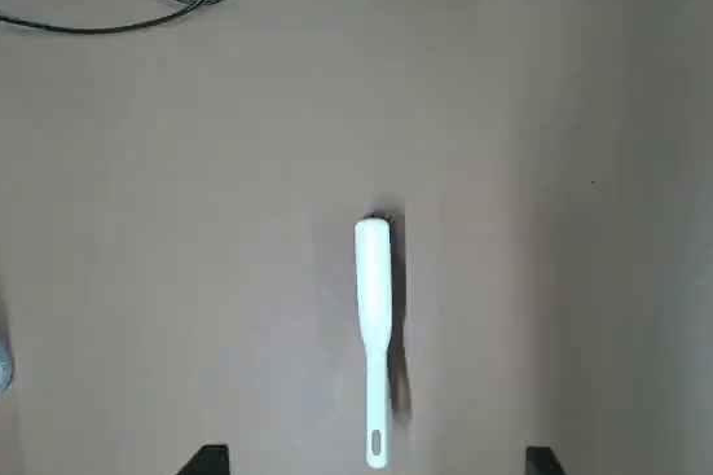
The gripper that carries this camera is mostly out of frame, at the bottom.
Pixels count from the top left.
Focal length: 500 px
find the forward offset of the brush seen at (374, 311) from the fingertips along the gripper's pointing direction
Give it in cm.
40.7 centimetres.

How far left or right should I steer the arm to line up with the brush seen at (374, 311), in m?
0.035 metres left.

